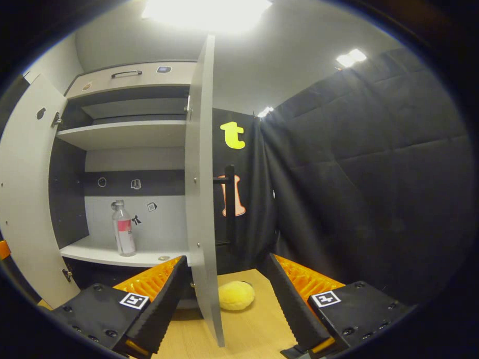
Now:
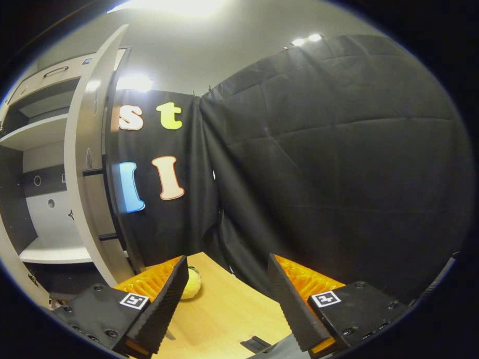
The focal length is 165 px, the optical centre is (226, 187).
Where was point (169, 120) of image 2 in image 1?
[233, 139]
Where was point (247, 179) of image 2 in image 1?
[308, 201]
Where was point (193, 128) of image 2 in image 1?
[255, 149]
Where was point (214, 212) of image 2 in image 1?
[271, 232]
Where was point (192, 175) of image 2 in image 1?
[253, 194]
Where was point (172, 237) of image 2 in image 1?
[226, 253]
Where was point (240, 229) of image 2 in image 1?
[295, 250]
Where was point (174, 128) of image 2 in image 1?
[237, 148]
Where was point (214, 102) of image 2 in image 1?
[275, 124]
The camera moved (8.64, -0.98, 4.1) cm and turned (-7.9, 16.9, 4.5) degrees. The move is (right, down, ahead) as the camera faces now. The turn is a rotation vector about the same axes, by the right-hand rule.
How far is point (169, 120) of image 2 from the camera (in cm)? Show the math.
Match in image 1: (233, 139)
Lens distortion: too large to triangulate
Estimated depth ≈ 107.3 cm
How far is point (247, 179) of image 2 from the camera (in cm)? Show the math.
Match in image 1: (308, 201)
Lens distortion: too large to triangulate
Estimated depth ≈ 94.8 cm
